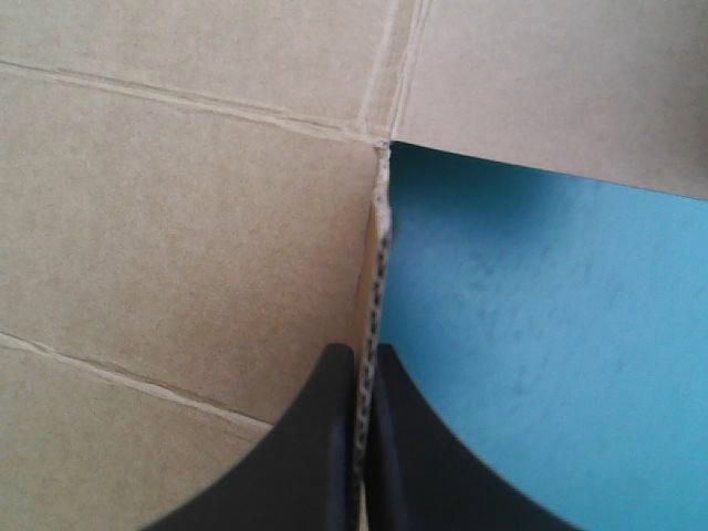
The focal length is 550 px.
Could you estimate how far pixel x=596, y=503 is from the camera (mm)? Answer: 233 mm.
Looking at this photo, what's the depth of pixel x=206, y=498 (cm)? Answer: 6.5 cm.
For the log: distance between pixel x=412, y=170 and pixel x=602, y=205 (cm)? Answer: 8.2 cm.
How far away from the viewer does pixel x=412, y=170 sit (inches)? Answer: 9.5 in.
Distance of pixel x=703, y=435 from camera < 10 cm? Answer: No.
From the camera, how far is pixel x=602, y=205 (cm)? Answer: 23.6 cm.
